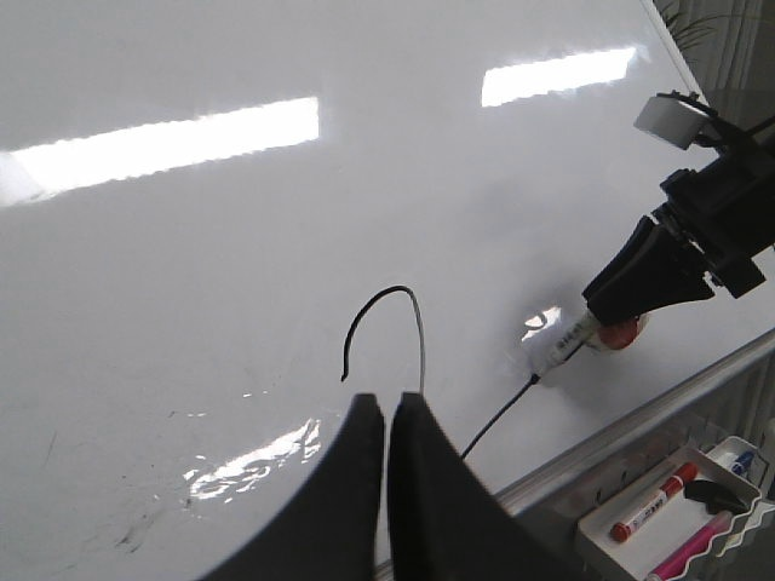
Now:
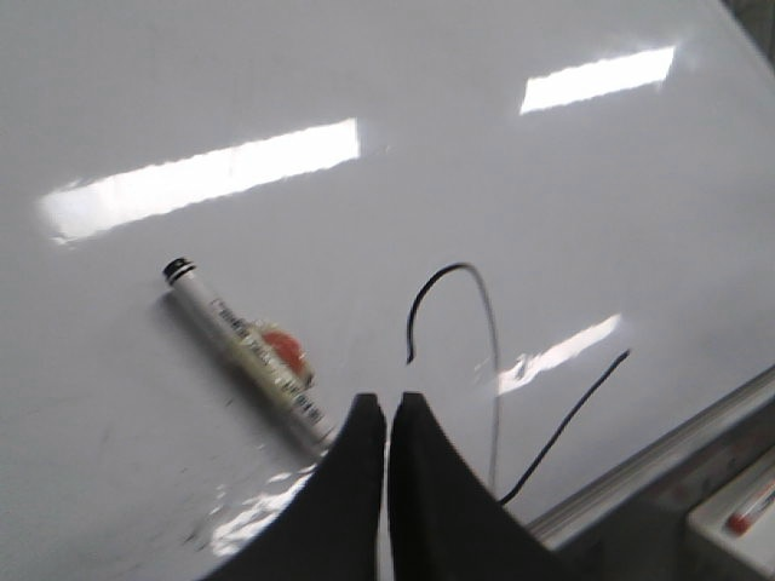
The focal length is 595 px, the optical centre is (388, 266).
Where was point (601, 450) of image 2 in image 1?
[508, 467]
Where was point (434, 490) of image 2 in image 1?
on the gripper
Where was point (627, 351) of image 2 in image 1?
[536, 377]
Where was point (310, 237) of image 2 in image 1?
[259, 255]
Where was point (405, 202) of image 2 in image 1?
[351, 226]
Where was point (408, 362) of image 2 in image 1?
[342, 380]
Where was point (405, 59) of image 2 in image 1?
[362, 85]
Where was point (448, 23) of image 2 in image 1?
[406, 52]
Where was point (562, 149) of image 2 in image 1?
[500, 183]
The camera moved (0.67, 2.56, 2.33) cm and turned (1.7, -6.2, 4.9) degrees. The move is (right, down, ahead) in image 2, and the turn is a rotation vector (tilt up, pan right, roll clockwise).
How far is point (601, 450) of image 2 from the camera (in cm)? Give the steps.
Same point in image 1: (508, 467)
Lens distortion: small
Without the rotation = (508, 467) rotated by (-1.7, 6.2, -4.9) degrees = (597, 479)
Shift in y = 479 - 450 = 29 px
Pixels from centre = 479 - 266 = 213 px
Depth = (focal length * move down - pixels from centre * move ahead) / shift = (595 * 2.56 - 213 * 2.33) / 29 = (1523.2 - 496.29) / 29 = 1026.91 / 29 = 35.4 cm
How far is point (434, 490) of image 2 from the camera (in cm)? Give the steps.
Same point in image 1: it moves with the camera, so can't triangulate
Depth ≈ 7.9 cm
